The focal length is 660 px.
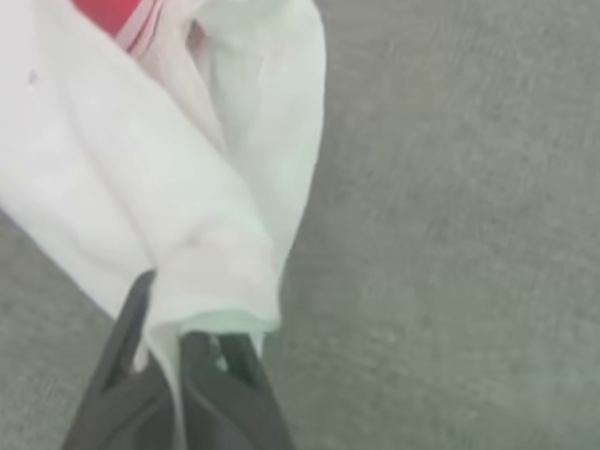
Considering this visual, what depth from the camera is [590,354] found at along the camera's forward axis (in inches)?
7.33

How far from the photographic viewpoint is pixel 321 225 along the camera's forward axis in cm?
19.3

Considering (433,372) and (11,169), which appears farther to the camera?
(433,372)

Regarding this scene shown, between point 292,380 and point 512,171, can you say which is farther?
point 512,171

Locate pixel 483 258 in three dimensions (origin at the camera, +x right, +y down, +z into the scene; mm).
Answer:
(48, 9, 194)

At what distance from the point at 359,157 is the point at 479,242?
4.0 centimetres

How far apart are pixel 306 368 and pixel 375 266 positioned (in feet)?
0.112

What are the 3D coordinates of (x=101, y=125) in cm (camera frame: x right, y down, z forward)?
(-3.7, -1.9, 11.9)

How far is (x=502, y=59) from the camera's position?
0.226m

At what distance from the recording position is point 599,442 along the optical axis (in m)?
0.178

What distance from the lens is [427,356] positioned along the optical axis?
0.181 meters

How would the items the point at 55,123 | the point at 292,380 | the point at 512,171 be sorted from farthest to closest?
the point at 512,171, the point at 292,380, the point at 55,123

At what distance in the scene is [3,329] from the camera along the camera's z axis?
0.172 metres

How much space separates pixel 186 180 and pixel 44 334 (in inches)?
3.42

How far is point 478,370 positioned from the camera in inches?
7.14

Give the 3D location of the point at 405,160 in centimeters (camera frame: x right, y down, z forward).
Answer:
(3.0, -1.9, 20.5)

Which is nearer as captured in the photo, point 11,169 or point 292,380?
point 11,169

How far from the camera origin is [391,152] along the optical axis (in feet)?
0.674

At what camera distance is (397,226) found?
0.195 metres

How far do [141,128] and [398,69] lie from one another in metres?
0.122

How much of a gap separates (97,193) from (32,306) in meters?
0.073

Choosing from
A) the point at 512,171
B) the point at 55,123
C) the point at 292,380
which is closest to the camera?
the point at 55,123

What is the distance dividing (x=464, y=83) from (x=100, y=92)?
0.134m
